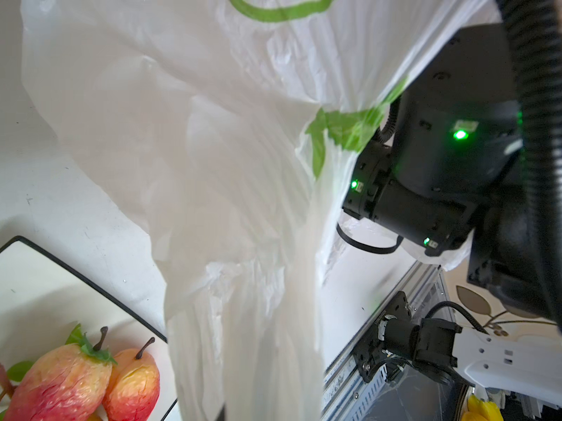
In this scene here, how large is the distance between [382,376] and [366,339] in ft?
0.328

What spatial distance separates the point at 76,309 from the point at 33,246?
65mm

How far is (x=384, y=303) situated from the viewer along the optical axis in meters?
0.522

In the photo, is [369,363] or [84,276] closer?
[84,276]

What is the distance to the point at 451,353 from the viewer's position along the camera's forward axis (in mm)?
384

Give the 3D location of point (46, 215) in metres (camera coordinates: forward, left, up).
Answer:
(0.206, 0.223, -0.004)

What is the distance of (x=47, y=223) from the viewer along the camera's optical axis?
0.675 ft

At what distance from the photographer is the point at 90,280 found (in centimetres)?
22.2

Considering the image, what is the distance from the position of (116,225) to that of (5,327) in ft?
0.368

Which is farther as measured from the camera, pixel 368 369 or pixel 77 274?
pixel 368 369

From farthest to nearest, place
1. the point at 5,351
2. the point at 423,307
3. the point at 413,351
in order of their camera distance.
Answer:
the point at 423,307 → the point at 413,351 → the point at 5,351

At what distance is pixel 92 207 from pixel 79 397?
6.09 inches

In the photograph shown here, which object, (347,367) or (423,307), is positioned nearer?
(347,367)

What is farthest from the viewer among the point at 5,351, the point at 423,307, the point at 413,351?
the point at 423,307

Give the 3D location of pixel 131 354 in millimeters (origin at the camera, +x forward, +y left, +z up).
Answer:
(214, 144, -129)

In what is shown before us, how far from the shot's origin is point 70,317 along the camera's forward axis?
0.673ft

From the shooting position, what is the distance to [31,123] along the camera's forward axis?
0.668 ft

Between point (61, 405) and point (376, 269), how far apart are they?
19.83 inches

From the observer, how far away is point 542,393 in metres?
0.308

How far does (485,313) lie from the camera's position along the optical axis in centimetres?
66.3

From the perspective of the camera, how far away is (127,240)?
244mm

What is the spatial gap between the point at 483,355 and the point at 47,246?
550 millimetres

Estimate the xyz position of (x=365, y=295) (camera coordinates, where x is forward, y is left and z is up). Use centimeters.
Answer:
(48.5, -16.8, -16.0)
